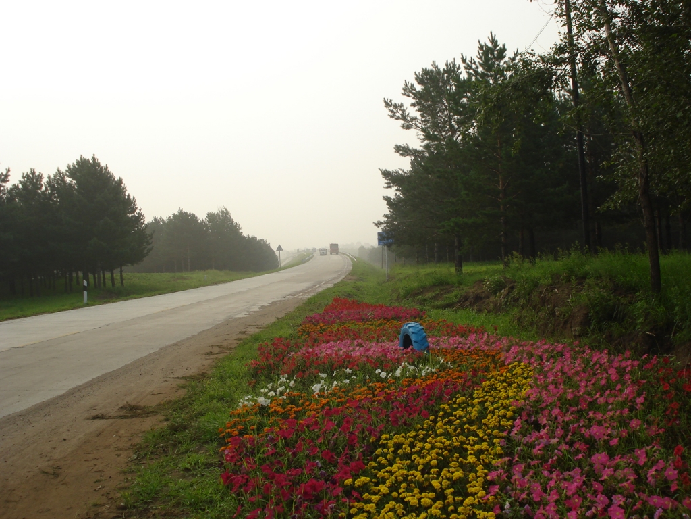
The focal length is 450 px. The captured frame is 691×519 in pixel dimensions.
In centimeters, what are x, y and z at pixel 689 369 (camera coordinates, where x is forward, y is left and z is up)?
(477, -365, -117)

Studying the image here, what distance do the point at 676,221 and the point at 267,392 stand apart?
3574 centimetres

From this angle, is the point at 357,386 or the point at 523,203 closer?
the point at 357,386

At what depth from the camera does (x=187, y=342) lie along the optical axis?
403 inches

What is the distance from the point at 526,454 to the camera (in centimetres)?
377

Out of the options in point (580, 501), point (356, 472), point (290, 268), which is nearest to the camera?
point (580, 501)

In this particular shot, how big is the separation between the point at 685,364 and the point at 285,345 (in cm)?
607

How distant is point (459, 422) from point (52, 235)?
117 feet

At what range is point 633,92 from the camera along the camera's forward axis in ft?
23.2

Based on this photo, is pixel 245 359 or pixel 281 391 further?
pixel 245 359

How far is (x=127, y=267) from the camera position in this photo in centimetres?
7638

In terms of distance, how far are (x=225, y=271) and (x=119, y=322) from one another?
4598 centimetres

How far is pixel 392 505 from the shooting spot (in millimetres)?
3125

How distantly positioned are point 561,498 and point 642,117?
6.13m

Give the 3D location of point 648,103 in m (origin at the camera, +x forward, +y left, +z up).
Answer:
(6.57, -4.43, 2.28)

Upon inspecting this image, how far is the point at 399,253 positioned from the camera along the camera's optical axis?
49844mm

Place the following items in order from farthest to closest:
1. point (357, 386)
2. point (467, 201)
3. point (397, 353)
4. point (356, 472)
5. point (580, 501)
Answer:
point (467, 201)
point (397, 353)
point (357, 386)
point (356, 472)
point (580, 501)

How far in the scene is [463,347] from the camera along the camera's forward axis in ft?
24.5

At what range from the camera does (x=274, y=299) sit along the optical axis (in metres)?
21.2

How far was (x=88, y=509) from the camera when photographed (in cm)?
343

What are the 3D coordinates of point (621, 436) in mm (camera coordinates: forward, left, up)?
(3592, -2205, -1417)

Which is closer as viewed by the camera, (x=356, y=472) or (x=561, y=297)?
(x=356, y=472)

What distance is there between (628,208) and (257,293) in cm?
1987
